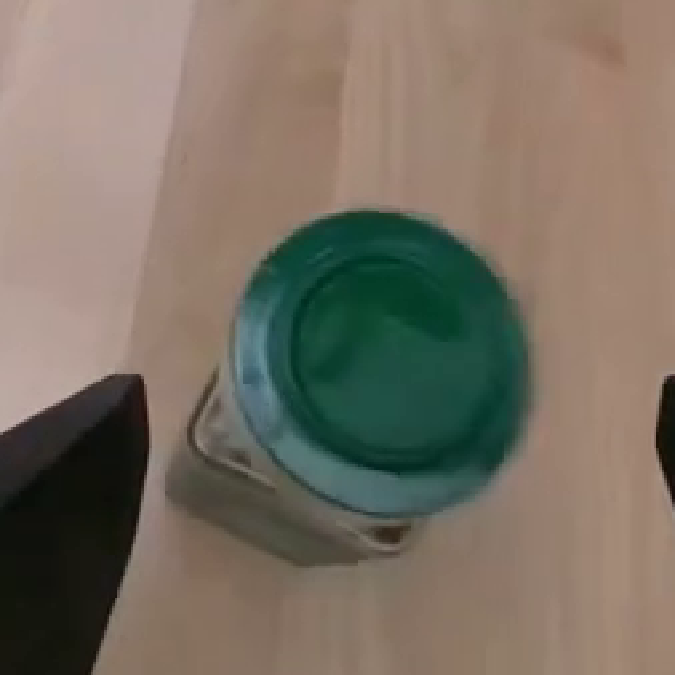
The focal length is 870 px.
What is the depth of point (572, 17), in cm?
29.1
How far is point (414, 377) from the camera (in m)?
0.120
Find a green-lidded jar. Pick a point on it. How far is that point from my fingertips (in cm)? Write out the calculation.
Where the fingertips would meet: pixel (401, 428), depth ≈ 11.0 cm
Green-lidded jar: pixel (353, 430), depth ≈ 11.6 cm
Ahead = object depth - fingertip depth = 11.6 - 11.0 = 0.6 cm
Right of the fingertips ≈ -0.6 cm
Down from the fingertips ≈ 0.2 cm
Distance = √(ahead² + right² + down²) = √(0.6² + (-0.6)² + 0.2²) = 0.9 cm
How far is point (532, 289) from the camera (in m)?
0.252
